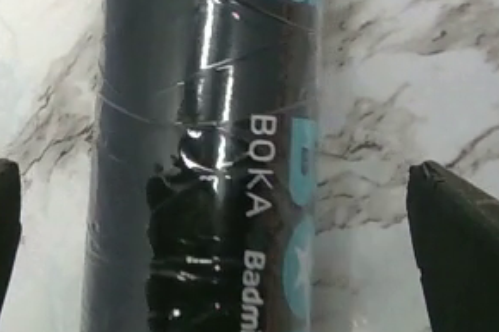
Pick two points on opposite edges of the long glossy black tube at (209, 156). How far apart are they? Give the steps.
Physical span ≈ 6.0 cm
Endpoints: (94, 151), (316, 162)
Span in pixels = √((316 − 94)² + (162 − 151)²) = 222 px
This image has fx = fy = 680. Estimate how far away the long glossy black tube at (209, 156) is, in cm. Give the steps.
Distance = focal length × physical span / span in pixels = 680 × 6.0 / 222 = 18.4 cm
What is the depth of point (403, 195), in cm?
21.4
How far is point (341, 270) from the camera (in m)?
0.219
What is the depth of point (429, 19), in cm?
21.7
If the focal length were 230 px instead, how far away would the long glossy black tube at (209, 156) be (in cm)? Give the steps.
Distance = focal length × physical span / span in pixels = 230 × 6.0 / 222 = 6.2 cm
